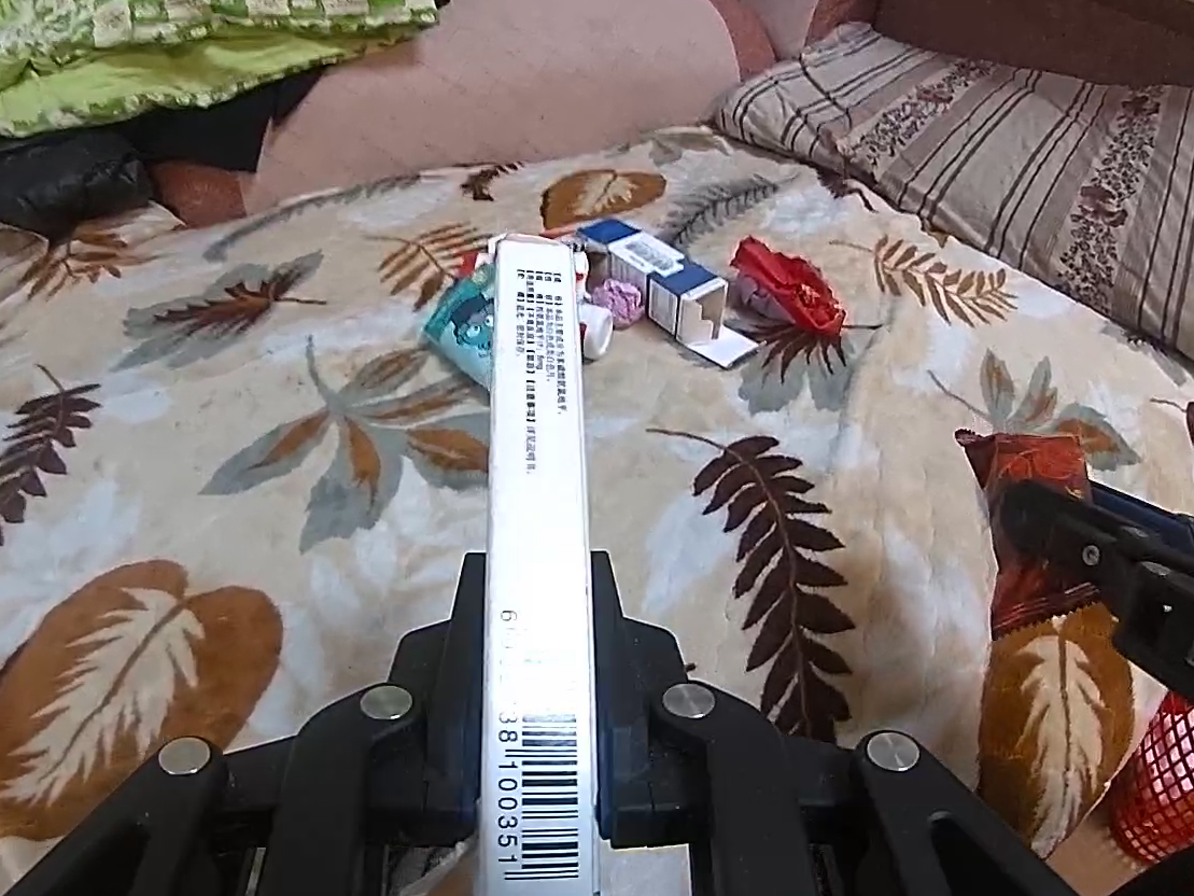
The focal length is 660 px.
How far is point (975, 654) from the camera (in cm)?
20.3
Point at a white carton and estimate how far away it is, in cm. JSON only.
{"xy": [538, 878], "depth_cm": 6.3}
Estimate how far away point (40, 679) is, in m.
0.18
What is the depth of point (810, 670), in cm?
20.6
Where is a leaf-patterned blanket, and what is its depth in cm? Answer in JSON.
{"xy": [120, 489], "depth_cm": 27.3}
